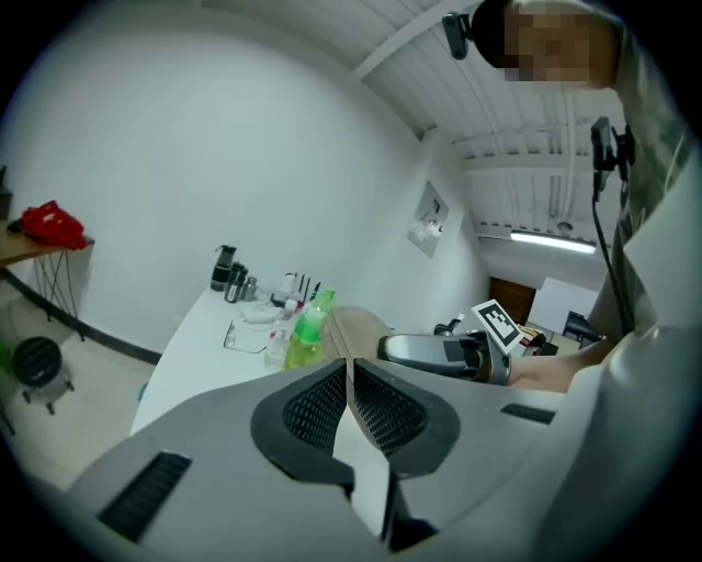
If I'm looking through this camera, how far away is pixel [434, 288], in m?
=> Approximately 1.74 meters.
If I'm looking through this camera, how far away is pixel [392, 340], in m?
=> Approximately 0.13 meters.
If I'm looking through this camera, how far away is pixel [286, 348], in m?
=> Approximately 0.46 meters.
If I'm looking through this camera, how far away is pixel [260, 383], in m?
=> Approximately 0.07 meters.
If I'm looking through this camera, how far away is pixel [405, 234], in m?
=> Approximately 1.31 meters.
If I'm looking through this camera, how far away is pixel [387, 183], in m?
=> Approximately 1.31 meters.
